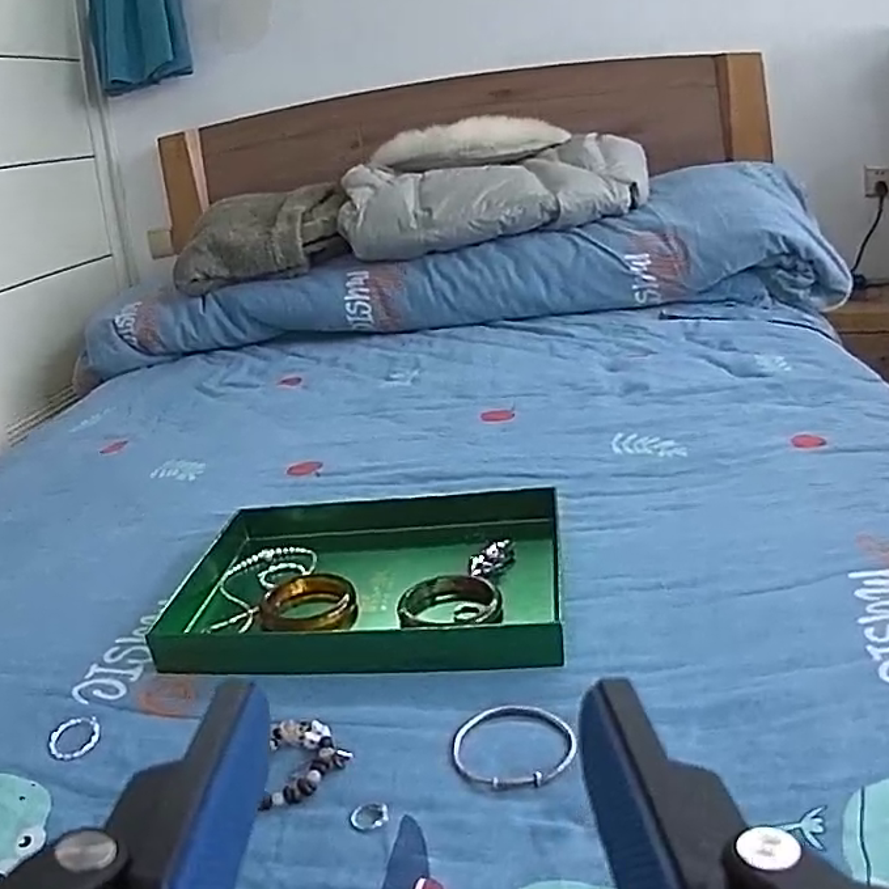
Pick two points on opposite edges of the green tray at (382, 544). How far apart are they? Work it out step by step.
Physical size: about 30.7 cm
Edges: (175, 595), (558, 576)
Size in pixels = sqrt((558 - 175)^2 + (595 - 576)^2) = 383 px
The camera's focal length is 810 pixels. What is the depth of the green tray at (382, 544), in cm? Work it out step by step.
Distance = focal length * physical size / size in pixels = 810 * 30.7 / 383 = 64.9 cm
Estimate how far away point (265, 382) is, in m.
1.325
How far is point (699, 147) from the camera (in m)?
1.719
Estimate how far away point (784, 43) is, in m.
1.621
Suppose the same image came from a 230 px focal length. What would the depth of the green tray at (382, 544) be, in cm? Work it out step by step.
Distance = focal length * physical size / size in pixels = 230 * 30.7 / 383 = 18.4 cm
